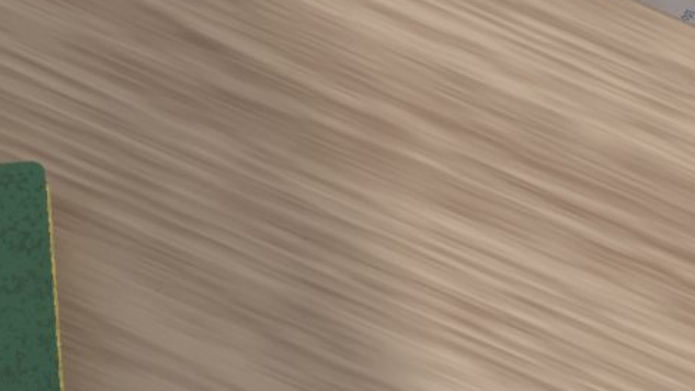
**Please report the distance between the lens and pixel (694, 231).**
about 552 millimetres

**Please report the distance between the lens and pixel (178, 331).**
about 527 millimetres

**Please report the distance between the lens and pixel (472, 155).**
about 551 millimetres

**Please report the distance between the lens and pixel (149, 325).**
about 526 millimetres

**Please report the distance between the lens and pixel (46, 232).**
about 501 millimetres

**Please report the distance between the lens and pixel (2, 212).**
about 500 millimetres

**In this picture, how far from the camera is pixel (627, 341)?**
about 540 millimetres

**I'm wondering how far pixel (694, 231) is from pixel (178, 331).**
about 163 millimetres

